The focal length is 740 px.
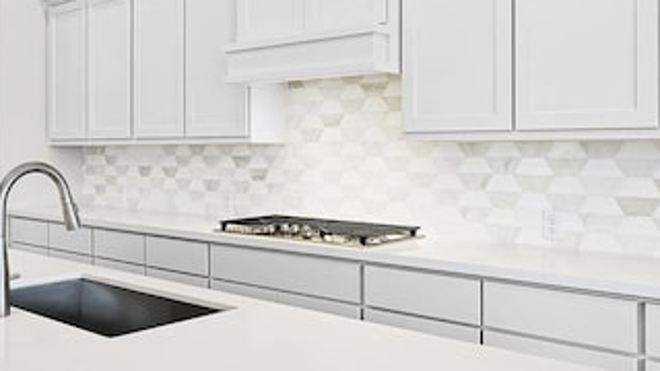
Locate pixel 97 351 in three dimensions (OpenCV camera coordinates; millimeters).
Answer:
(-428, 307, 1316)

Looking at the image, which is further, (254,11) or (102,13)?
(102,13)

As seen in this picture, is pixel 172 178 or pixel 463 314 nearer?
pixel 463 314

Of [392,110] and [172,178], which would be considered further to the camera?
[172,178]

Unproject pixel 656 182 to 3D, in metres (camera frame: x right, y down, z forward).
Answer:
(1.15, -0.01, 2.84)

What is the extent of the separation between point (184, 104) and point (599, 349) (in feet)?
8.24

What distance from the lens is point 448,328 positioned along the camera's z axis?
8.67ft

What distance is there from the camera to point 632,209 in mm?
2885

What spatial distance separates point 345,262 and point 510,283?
2.16 feet

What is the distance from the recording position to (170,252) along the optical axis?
361 centimetres

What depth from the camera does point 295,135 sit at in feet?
12.8

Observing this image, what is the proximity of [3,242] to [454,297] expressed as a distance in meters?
1.59

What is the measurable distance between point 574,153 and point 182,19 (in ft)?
7.08

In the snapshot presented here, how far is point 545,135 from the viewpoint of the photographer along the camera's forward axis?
9.03 feet

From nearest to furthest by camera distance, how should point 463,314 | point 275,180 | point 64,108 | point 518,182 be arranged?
1. point 463,314
2. point 518,182
3. point 275,180
4. point 64,108

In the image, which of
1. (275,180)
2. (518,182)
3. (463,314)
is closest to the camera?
(463,314)

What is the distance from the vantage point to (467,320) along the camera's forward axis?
260 centimetres

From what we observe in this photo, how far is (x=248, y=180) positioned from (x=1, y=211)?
103 inches

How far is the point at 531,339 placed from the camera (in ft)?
8.05

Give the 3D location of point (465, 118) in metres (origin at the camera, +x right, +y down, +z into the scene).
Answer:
(0.50, -0.26, 2.92)

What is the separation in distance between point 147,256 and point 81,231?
2.28 ft

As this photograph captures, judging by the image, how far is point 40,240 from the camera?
436 centimetres

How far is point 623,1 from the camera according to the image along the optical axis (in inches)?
101
